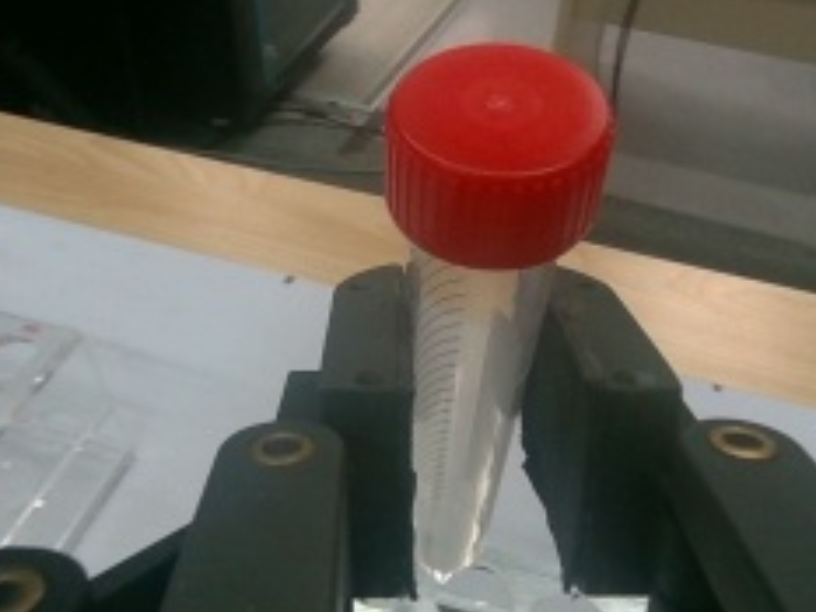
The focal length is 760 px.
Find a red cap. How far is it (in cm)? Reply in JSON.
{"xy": [499, 110], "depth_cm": 6.1}
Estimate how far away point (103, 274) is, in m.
0.37
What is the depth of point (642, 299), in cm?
39.6
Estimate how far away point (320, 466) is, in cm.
6.8
